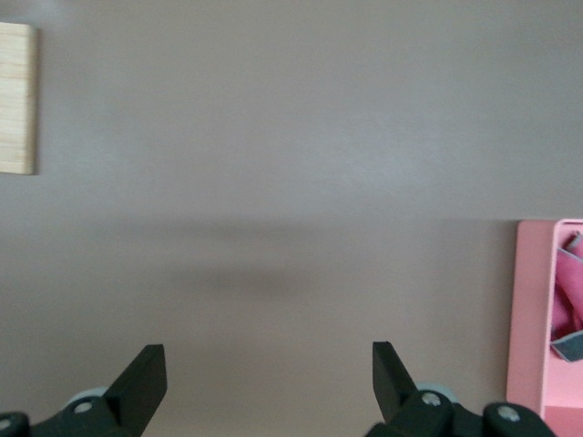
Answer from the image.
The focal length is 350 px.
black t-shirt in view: False
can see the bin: True
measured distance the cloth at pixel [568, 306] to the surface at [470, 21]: 45.9 centimeters
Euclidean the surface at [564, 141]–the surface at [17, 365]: 98.0 centimeters
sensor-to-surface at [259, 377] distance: 59.3 centimeters
